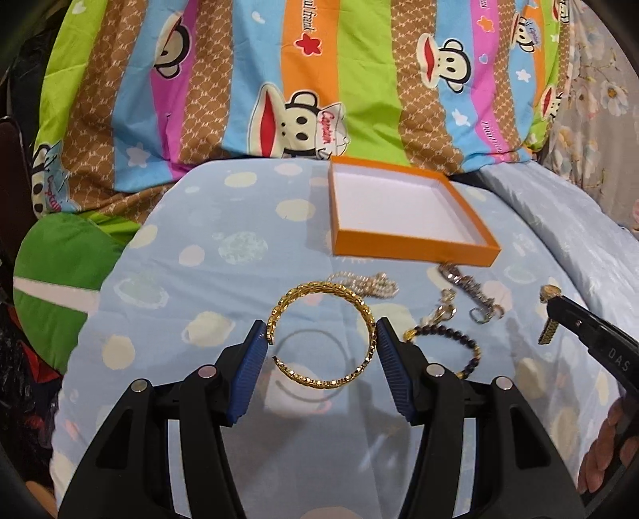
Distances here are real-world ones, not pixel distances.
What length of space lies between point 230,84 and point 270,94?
112mm

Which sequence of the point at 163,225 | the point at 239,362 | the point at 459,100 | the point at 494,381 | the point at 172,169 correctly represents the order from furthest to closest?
the point at 459,100, the point at 172,169, the point at 163,225, the point at 239,362, the point at 494,381

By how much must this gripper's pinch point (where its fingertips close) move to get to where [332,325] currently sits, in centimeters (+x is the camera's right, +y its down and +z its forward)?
(1.1, 1.9, 6.4)

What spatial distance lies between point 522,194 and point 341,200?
0.44 meters

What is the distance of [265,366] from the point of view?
0.16 metres

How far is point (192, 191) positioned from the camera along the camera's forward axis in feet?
1.07

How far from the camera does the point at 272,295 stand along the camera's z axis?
8.30 inches

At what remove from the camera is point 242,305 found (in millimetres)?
200

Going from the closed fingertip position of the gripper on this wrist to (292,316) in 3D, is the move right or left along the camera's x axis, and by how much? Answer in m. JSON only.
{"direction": "left", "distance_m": 0.021}

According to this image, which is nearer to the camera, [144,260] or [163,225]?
[144,260]

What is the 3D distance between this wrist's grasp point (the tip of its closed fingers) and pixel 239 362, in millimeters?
58

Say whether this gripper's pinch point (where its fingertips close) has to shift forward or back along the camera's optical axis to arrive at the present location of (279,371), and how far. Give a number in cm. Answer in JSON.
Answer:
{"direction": "forward", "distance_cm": 3.2}

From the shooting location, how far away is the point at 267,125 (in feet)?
1.47

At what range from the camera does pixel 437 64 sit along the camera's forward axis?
0.47 m

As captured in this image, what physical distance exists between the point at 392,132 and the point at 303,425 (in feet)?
1.90

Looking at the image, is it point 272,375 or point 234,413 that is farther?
point 272,375

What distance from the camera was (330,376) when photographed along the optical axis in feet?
0.54

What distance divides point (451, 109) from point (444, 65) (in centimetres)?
14.8

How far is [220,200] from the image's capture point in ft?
1.02

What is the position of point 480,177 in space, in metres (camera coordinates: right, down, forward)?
(0.403, -0.205, 0.494)

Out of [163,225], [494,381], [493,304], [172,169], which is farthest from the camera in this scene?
[172,169]

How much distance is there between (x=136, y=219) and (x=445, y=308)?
0.59 metres

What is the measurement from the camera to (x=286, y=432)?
0.13m

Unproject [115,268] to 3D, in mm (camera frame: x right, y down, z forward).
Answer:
(-230, 10, 207)

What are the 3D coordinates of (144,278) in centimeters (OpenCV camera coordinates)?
(-17.8, 2.0, 20.4)

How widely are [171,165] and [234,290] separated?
1.461ft
